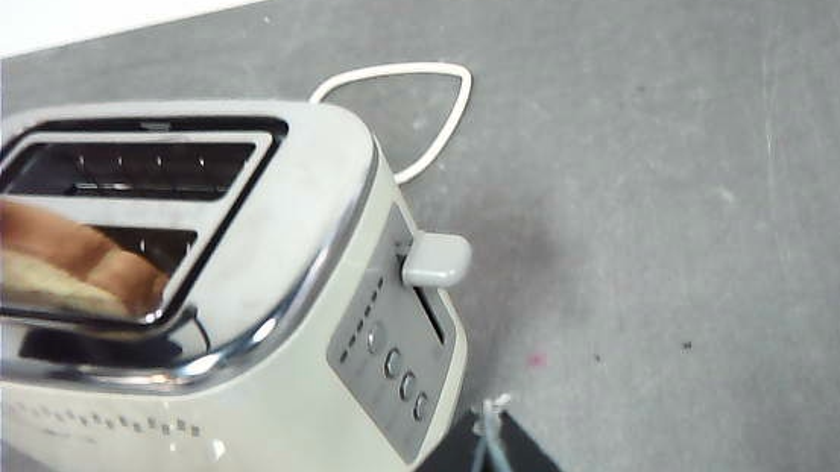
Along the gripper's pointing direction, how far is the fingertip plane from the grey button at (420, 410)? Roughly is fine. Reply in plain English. The fingertips would come level with the grey button at (420, 410) after a forward move of 176 millimeters.
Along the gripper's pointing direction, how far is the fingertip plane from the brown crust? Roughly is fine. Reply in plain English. The fingertips would come level with the brown crust after a forward move of 131 millimeters.
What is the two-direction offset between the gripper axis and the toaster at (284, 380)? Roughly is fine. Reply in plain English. In the tool frame, pointing the fingers straight at the toaster at (284, 380) calls for a shift of 77 millimeters left and 48 millimeters down.
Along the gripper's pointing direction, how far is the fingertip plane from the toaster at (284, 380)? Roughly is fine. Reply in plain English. The fingertips would come level with the toaster after a forward move of 106 millimeters.
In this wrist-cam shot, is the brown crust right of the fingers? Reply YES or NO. NO.
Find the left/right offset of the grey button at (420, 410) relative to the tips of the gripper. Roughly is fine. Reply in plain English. To line the gripper up with the grey button at (420, 410), it needs to move 38 millimeters left.
